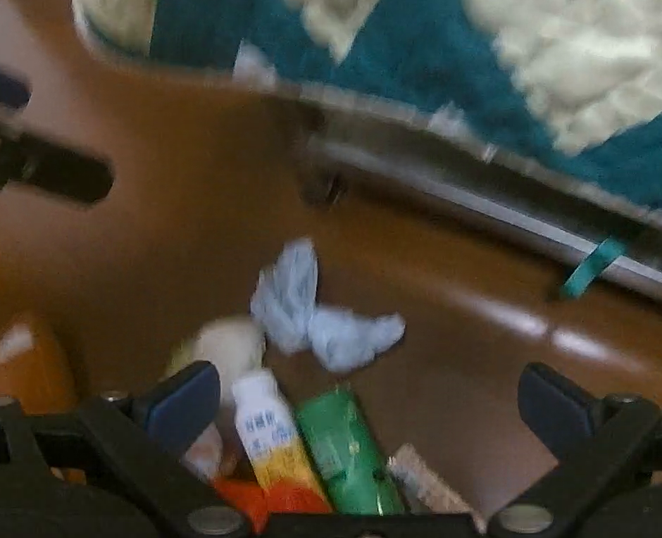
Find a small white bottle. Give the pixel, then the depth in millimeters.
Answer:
[260,418], 405 millimeters

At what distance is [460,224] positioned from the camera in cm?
50.1

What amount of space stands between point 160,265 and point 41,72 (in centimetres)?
50.4

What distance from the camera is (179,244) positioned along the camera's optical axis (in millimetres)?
557

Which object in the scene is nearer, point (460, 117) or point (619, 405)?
point (619, 405)

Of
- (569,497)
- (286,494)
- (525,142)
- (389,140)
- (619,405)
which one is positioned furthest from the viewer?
(389,140)

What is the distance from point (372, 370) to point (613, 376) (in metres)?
0.218

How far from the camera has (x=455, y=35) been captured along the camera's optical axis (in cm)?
21.6

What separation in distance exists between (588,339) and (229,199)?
0.395 m

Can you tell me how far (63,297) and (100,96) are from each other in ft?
1.027

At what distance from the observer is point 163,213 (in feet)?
1.893

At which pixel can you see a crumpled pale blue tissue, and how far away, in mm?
[313,316], 453 mm

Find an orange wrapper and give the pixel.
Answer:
[246,497]

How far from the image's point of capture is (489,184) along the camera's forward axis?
1.249 feet

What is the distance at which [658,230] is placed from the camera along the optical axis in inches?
12.86

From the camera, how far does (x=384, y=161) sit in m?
0.409

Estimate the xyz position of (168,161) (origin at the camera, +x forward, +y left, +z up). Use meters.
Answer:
(0.607, 0.199, 0.128)

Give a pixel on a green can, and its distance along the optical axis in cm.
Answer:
[348,453], 38.1 cm

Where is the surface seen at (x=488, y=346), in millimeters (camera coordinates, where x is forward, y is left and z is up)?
(447, -139, -69)

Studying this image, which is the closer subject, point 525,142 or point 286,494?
point 525,142

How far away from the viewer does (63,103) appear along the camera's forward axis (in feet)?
2.319

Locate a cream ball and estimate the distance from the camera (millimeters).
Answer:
(229, 341), 465 millimeters
